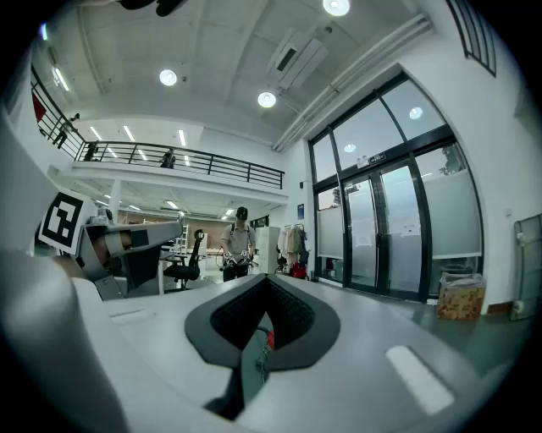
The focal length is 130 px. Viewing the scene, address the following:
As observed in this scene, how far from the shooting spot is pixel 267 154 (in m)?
4.63

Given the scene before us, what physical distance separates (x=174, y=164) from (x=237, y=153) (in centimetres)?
203.7

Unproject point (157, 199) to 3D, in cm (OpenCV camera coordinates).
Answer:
(-463.7, -55.9, 429.5)

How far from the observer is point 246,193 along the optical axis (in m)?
3.67

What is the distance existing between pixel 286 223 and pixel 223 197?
7.282 feet

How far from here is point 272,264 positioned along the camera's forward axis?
4061 mm

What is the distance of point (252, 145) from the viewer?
4421mm

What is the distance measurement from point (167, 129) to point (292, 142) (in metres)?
4.67

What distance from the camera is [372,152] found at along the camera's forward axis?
2.07 m

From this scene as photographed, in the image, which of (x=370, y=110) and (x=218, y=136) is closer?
(x=370, y=110)

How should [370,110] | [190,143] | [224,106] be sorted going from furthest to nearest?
[190,143] → [224,106] → [370,110]

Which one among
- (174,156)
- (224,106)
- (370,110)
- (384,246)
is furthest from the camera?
(224,106)

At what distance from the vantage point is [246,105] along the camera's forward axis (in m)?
3.57

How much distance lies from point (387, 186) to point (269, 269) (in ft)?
12.66

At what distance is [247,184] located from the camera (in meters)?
3.65

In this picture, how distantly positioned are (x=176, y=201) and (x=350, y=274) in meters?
6.10

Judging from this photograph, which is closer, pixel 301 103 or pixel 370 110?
pixel 370 110

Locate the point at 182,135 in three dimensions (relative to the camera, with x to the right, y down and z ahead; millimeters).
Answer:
(-3220, -2850, 3756)

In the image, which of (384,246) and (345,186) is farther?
(345,186)

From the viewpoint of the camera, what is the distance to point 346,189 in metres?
2.63

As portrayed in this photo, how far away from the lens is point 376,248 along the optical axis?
74.44 inches

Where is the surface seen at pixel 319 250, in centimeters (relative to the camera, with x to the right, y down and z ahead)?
(133.1, 101.7, 318.4)

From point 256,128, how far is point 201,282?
523.9 cm
